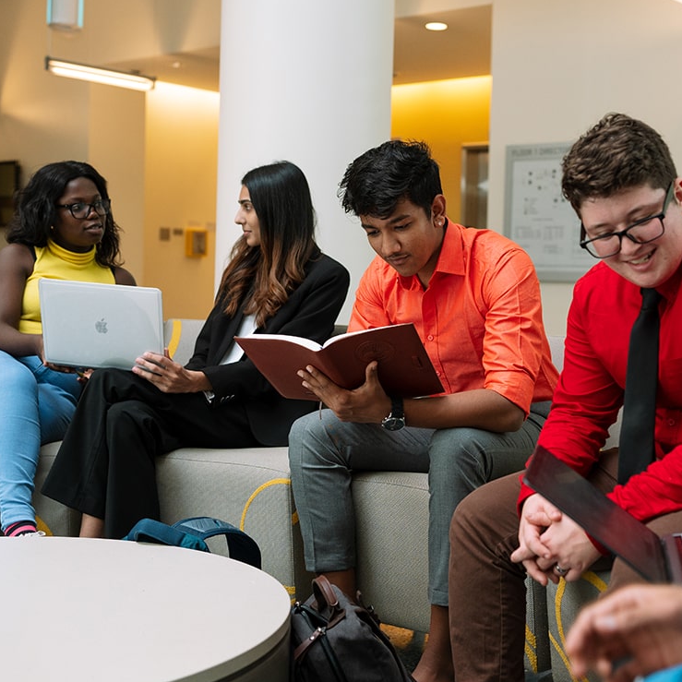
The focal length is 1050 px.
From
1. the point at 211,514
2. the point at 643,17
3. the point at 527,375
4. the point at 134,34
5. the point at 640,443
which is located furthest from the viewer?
the point at 134,34

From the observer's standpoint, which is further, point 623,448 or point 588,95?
point 588,95

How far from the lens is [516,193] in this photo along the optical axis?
747 centimetres

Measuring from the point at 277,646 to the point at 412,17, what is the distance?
703 cm

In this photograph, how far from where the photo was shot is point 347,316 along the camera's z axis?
4.34 metres

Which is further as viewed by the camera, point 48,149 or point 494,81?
point 48,149

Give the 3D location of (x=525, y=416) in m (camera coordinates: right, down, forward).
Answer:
(0.44, 0.18, 2.52)

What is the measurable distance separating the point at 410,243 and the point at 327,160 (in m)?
1.97

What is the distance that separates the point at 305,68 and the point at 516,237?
11.3ft

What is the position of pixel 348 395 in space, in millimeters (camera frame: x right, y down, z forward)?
(17, 125, 2419)

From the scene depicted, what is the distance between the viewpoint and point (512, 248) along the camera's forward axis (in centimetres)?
262

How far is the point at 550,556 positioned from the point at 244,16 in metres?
3.28

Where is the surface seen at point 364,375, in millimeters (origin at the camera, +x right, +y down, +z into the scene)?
(53, 78, 2424)

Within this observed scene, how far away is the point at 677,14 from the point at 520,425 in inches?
201

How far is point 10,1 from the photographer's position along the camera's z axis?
422 inches

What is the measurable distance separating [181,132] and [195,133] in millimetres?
196

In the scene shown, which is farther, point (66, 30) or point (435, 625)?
point (66, 30)

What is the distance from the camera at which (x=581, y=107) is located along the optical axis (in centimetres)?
710

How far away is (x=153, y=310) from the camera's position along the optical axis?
3038 mm

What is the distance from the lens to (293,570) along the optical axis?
284 cm

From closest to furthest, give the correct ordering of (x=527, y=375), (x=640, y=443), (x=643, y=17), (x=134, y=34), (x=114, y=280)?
(x=640, y=443), (x=527, y=375), (x=114, y=280), (x=643, y=17), (x=134, y=34)

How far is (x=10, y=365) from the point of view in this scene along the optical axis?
3280mm

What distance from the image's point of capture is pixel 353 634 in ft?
5.92
